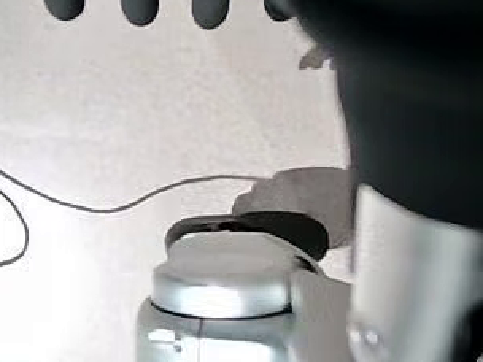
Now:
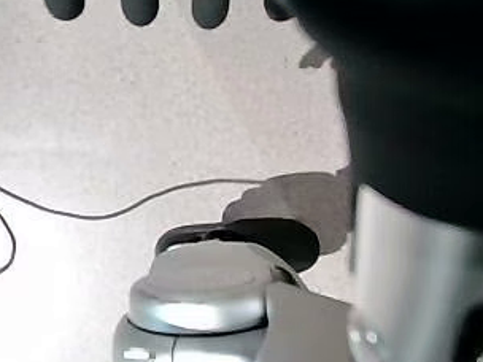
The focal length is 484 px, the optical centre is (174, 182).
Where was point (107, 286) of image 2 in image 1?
[117, 275]
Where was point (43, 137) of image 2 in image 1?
[56, 125]
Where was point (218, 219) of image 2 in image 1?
[227, 212]
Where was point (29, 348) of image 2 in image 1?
[38, 334]
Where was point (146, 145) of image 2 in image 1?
[158, 136]
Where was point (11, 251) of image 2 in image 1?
[25, 239]
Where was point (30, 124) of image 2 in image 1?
[43, 112]
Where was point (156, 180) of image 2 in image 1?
[167, 171]
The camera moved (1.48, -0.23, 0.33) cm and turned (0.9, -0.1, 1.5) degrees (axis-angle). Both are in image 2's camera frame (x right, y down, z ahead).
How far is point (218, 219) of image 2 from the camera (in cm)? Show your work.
Match in image 1: (227, 212)
Lens distortion: small
With the camera's turn undone = (227, 212) rotated by (-0.9, 0.1, -1.5) degrees = (229, 218)
Disparity in x = 229 - 218 = 11 px
Pixels from centre = 229 - 174 = 55 px
Depth = (focal length · move right - pixels from centre · move ahead) / disparity = (484 · 1.48 - 55 · 0.33) / 11 = (716.32 - 18.15) / 11 = 698.17 / 11 = 63.5 cm
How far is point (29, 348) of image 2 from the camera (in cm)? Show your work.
Match in image 1: (38, 334)
Lens distortion: small
With the camera's turn undone = (38, 334) rotated by (-0.9, 0.1, -1.5) degrees = (42, 346)
Disparity in x = 42 - 29 = 13 px
Pixels from centre = 42 - 174 = -132 px
Depth = (focal length · move right - pixels from centre · move ahead) / disparity = (484 · 1.48 - (-132) · 0.33) / 13 = (716.32 - (-43.56)) / 13 = 759.88 / 13 = 58.5 cm
